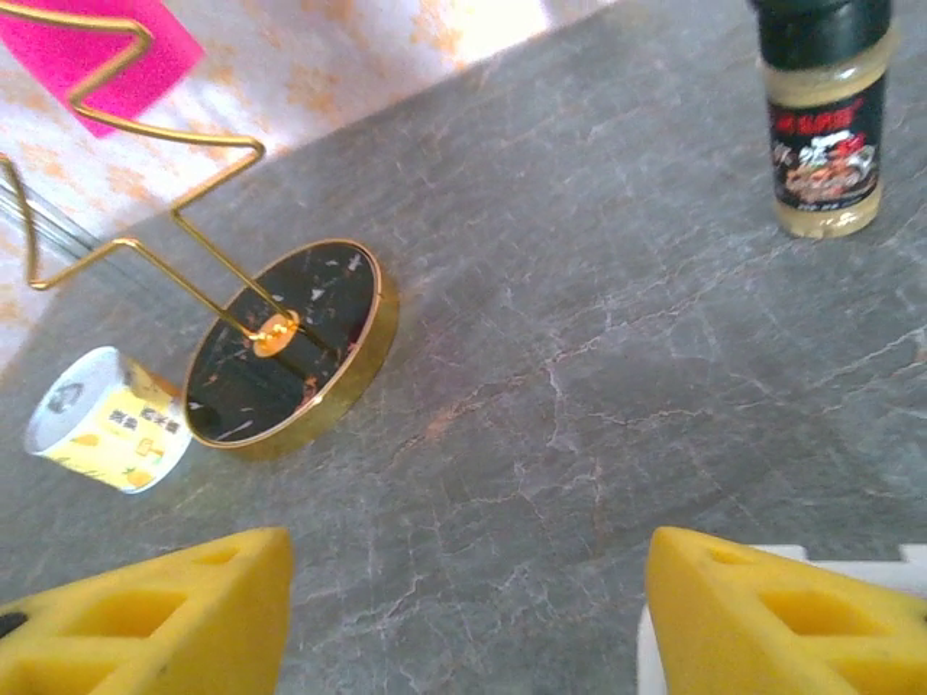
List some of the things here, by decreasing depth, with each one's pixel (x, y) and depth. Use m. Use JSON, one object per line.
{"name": "gold wire mug rack", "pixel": [288, 355], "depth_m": 0.334}
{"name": "pink paper", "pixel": [58, 58], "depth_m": 0.292}
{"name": "seasoning bottle", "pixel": [824, 62], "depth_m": 0.179}

